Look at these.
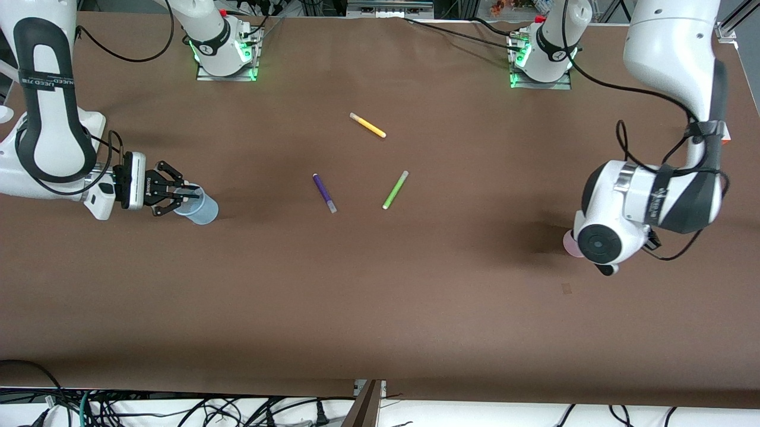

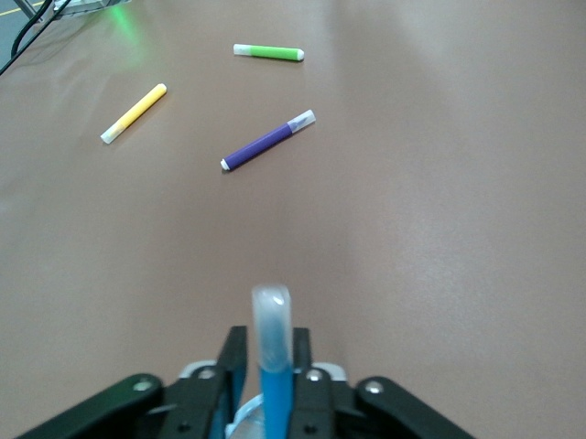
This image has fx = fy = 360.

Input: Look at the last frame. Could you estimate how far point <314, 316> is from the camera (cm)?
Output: approx. 31.2 cm
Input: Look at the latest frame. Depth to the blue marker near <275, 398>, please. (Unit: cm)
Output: approx. 15.0 cm
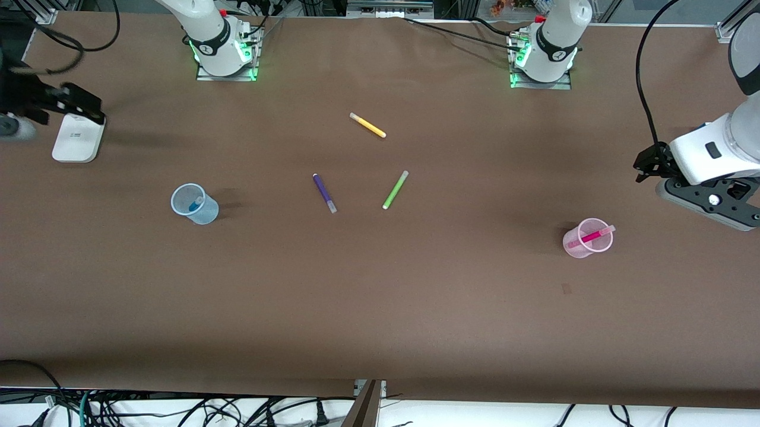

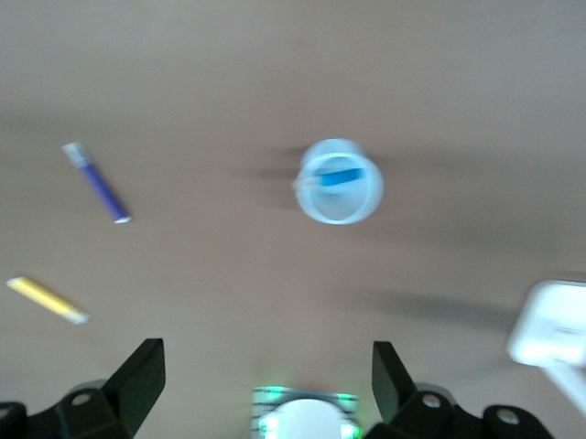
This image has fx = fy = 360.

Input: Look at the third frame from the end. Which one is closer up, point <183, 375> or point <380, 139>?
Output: point <183, 375>
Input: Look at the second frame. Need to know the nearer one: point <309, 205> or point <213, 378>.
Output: point <213, 378>
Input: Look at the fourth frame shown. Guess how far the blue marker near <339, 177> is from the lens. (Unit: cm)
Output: approx. 48.2 cm
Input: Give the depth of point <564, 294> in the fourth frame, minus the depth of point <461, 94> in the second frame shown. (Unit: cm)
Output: 14.5 cm
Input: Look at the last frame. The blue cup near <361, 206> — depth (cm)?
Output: approx. 44.5 cm
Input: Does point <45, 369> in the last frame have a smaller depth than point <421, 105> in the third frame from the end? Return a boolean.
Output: false
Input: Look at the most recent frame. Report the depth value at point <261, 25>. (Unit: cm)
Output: approx. 43.7 cm
